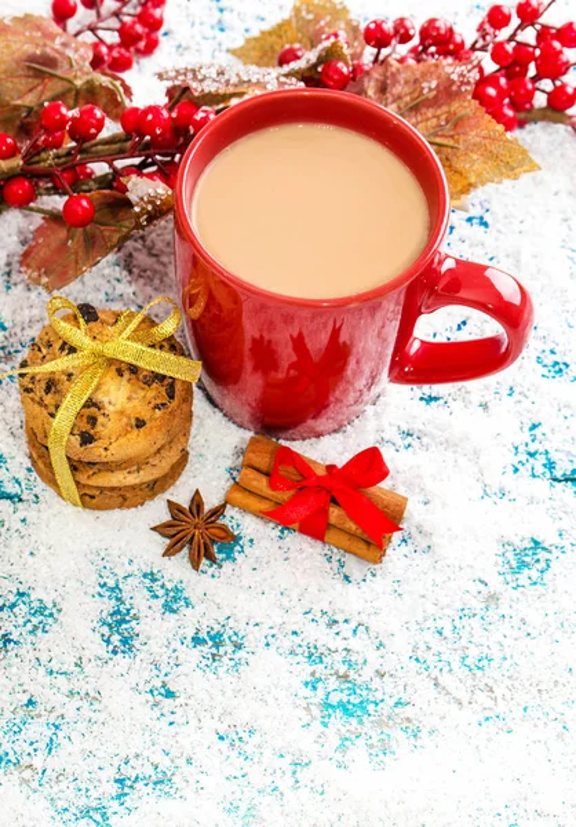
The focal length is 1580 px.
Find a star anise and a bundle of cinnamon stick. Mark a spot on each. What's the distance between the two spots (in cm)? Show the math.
Star anise: at (194, 529), depth ≈ 57.5 cm
Bundle of cinnamon stick: at (338, 520), depth ≈ 57.5 cm
Offset across the image ≈ 5.2 cm
Depth offset = 57.5 - 57.5 = 0.0 cm
Straight-line distance = √(offset across the image² + depth offset²) = √(5.2² + 0.0²) = 5.2 cm
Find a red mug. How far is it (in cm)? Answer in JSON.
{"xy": [341, 332], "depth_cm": 52.7}
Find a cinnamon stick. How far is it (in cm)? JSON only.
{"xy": [266, 463], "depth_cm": 58.3}
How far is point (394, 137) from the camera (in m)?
0.553
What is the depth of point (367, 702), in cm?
55.5
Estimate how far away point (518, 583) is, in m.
0.578
